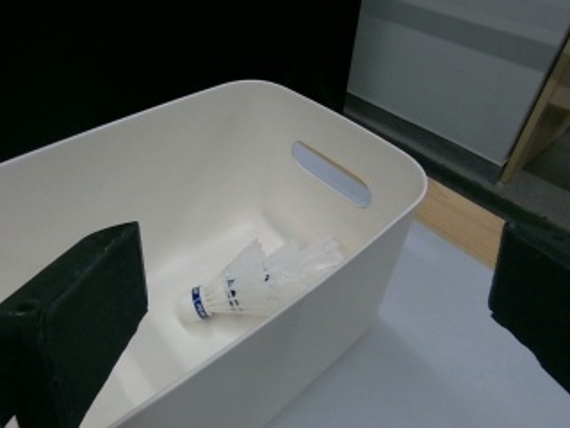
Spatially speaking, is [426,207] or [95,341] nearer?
[95,341]

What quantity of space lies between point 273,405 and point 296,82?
4.141 feet

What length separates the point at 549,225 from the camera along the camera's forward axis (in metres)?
1.267

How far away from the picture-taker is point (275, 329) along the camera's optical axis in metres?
0.163

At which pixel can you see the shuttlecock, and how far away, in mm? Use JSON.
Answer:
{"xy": [257, 279], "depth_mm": 295}

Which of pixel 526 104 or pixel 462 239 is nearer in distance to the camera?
pixel 462 239

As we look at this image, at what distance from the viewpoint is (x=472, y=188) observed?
4.612 feet

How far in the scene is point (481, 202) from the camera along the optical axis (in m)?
1.367

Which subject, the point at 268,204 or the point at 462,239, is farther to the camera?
the point at 462,239

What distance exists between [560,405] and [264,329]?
0.250 meters

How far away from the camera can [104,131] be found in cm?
25.2

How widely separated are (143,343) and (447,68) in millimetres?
1377

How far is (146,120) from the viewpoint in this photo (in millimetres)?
269

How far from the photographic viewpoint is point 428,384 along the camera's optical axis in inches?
11.10

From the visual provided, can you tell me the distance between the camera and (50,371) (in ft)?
0.197

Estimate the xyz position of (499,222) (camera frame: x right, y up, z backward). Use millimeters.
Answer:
(238, -9, -428)

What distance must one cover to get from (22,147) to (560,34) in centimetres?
140.8

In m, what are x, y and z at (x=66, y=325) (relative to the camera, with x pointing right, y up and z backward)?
(-0.036, -0.019, -0.064)

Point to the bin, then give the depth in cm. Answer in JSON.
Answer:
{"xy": [200, 150], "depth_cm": 31.4}
